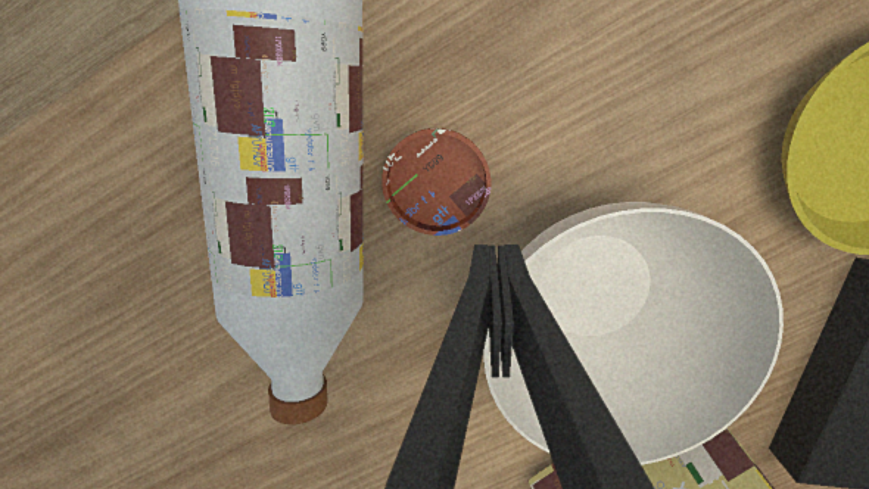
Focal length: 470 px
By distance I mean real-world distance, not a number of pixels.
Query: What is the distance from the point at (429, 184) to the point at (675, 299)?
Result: 15.2 centimetres
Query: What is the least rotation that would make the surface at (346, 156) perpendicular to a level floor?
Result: 24°
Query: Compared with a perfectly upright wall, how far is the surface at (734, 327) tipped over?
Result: 21°
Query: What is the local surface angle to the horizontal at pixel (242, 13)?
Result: 2°
